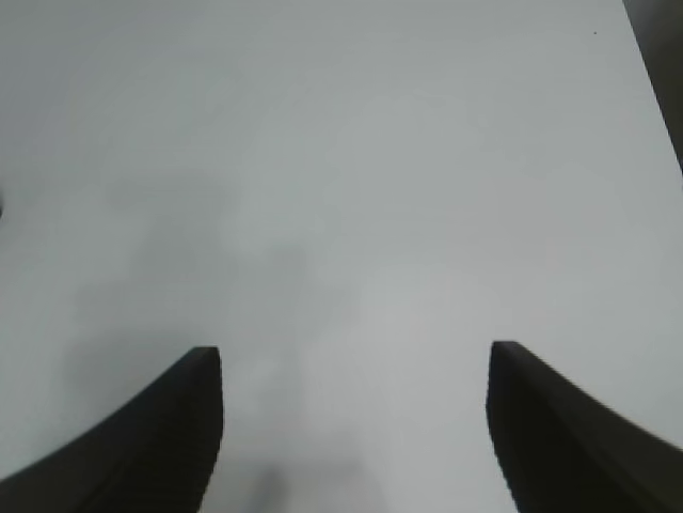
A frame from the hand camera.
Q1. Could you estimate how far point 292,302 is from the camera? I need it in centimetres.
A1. 35.0 cm, roughly.

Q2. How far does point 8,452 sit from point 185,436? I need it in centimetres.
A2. 29.0 cm

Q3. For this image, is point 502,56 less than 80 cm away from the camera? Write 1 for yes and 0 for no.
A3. 1

